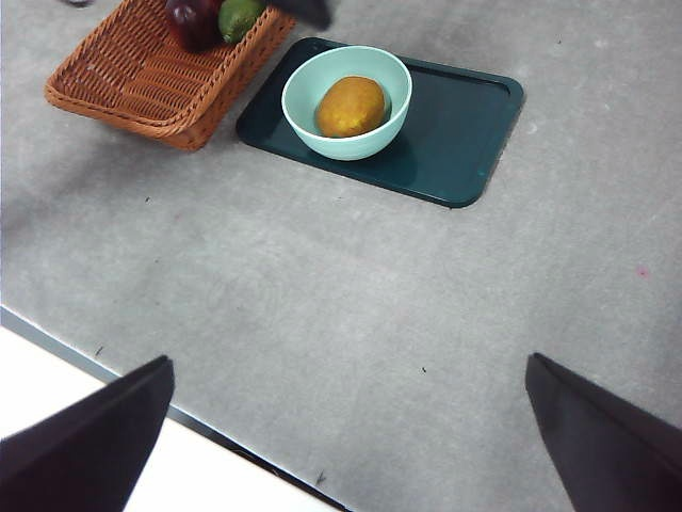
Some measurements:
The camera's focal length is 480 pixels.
Which side would I find the plate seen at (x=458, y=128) on relative to my fingers, left or right?
right

Is the gripper pointing at the brownish-orange fruit tightly enough, meaning within 3cm?
nope

How far does the TCP still need to travel forward to reach the level of the plate? Roughly is fine.
38cm

how far is the mint-teal bowl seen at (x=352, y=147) in front of gripper along the direction its pointing
Roughly is fine.
32cm

In the wrist-mounted camera's frame, is an up or a down shift needed to point at the plate?
up

Say the depth of the brownish-orange fruit. Roughly is fine.
44cm

